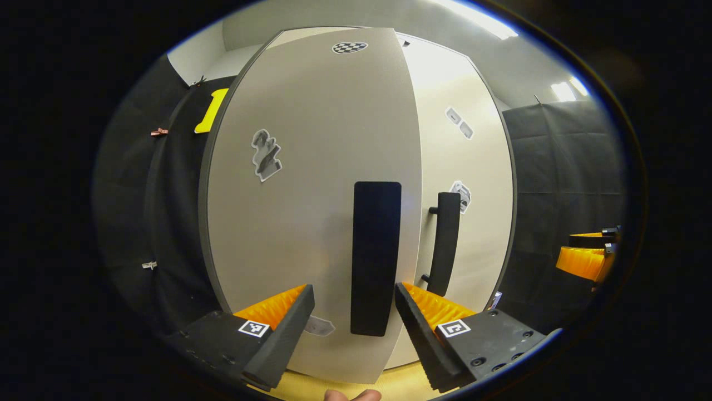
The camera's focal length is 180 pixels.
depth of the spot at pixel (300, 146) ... 15.1 cm.
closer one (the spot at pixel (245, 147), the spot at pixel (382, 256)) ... The spot at pixel (382, 256).
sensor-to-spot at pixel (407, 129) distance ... 13.3 cm.
